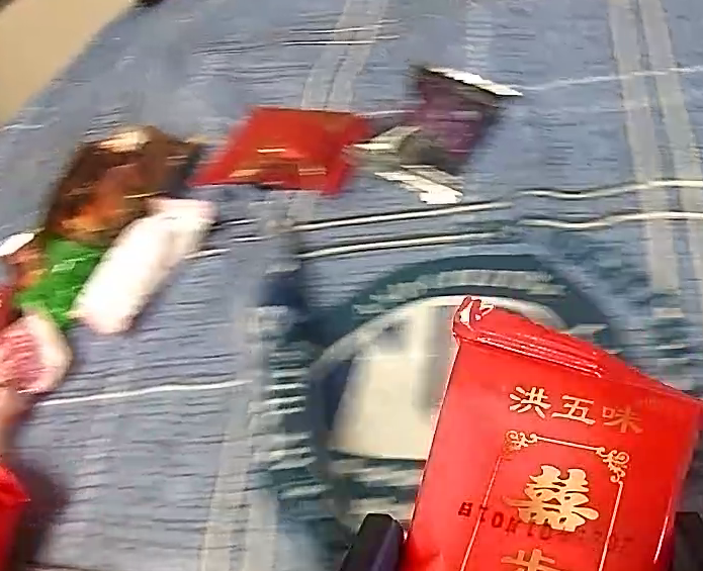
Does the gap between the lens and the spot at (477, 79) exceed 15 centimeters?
Yes.
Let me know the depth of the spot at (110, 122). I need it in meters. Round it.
0.43 meters.
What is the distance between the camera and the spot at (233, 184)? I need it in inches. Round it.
11 inches.
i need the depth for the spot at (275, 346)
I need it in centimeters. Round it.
22 centimeters.
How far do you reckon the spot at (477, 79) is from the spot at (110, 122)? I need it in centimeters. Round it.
29 centimeters.
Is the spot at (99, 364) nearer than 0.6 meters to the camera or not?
Yes.
